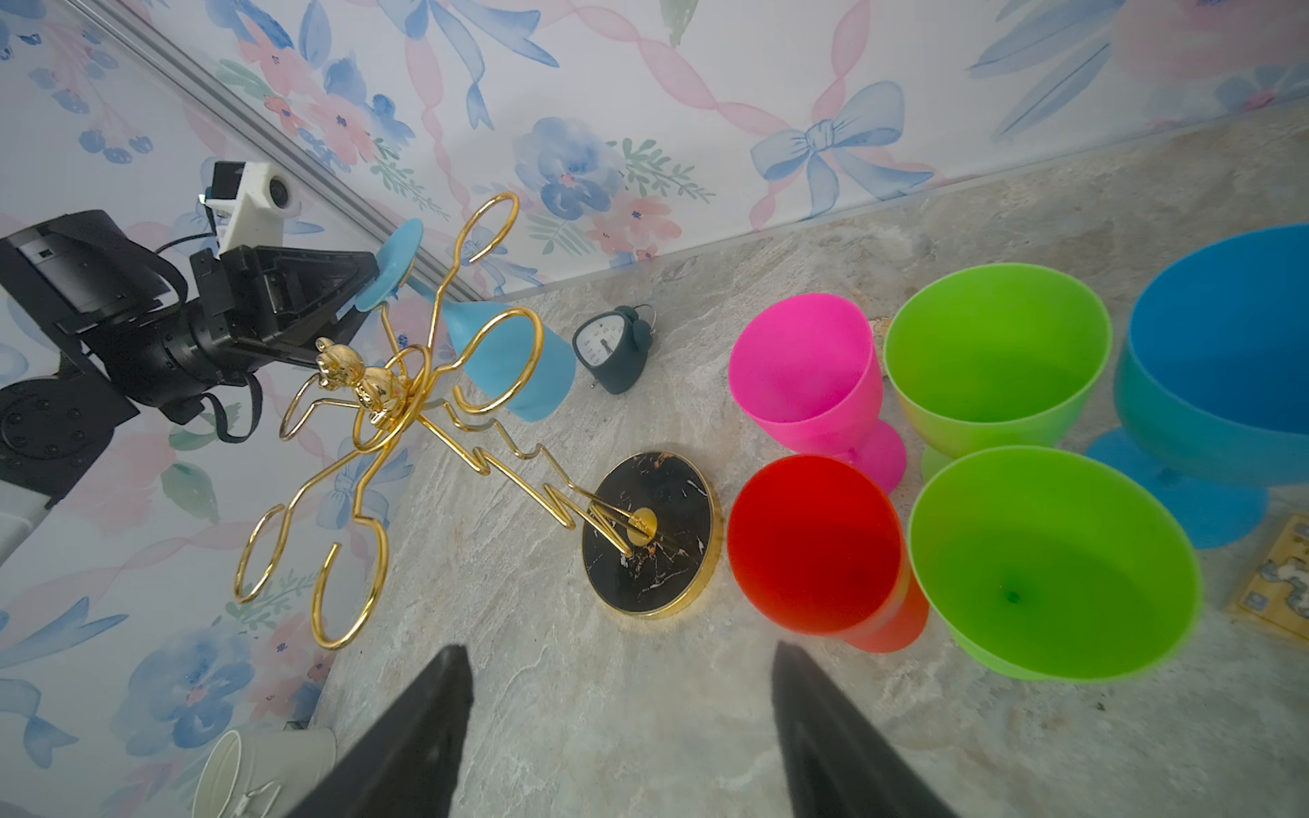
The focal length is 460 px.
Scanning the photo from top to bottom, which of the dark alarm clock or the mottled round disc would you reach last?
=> the mottled round disc
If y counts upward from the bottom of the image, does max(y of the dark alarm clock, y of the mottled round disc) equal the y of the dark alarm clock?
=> yes
